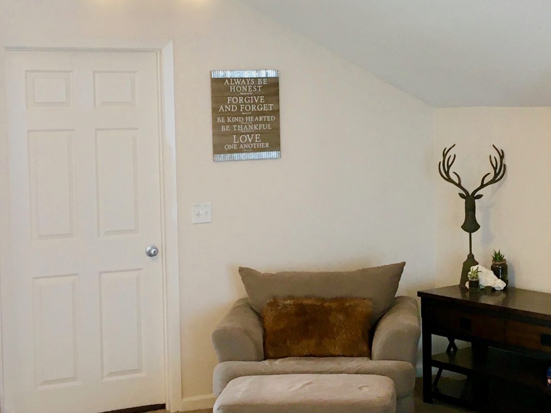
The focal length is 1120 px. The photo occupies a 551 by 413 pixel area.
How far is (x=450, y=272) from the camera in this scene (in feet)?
21.4

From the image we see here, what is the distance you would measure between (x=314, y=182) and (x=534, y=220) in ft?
4.04

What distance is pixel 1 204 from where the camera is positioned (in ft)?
18.3

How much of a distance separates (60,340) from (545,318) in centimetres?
244

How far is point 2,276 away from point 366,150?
2.09 meters

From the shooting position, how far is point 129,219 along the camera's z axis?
5893mm

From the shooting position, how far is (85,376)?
19.2 feet

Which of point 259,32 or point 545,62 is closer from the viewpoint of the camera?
point 545,62

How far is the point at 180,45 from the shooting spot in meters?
5.84

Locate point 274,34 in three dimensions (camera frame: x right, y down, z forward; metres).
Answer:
(0.00, -0.92, 6.04)

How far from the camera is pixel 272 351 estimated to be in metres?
5.50

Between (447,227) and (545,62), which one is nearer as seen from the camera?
(545,62)

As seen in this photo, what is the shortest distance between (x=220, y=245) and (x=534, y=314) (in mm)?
1738

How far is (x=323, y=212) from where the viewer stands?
626 cm

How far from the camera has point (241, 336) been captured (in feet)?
17.6

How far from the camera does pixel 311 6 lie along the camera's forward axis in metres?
5.65

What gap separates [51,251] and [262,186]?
1156mm

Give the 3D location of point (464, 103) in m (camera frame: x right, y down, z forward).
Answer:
(1.06, -0.58, 6.21)

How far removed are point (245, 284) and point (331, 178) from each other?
88cm

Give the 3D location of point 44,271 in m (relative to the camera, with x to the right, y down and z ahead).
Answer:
(-1.15, 0.33, 5.73)
